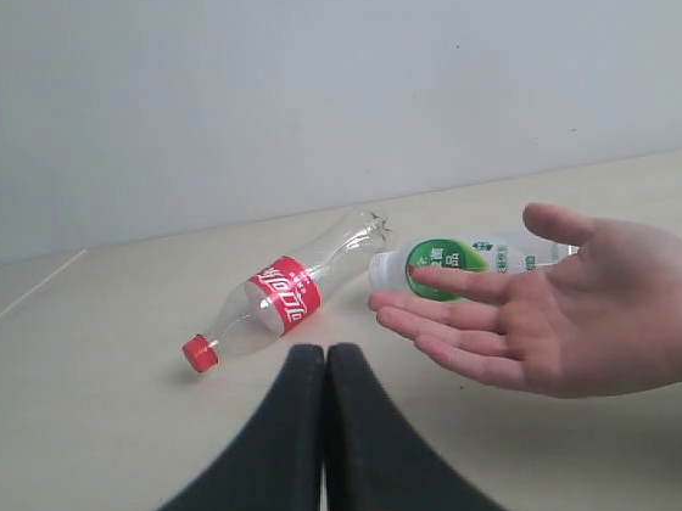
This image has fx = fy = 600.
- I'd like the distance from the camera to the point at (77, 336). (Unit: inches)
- Around 30.0 in.
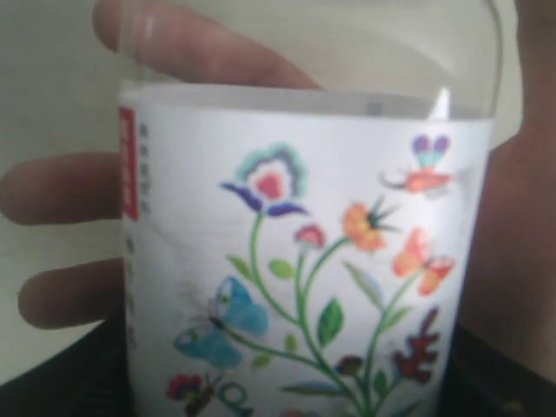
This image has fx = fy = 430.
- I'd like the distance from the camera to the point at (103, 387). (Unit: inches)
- Around 2.6 in.
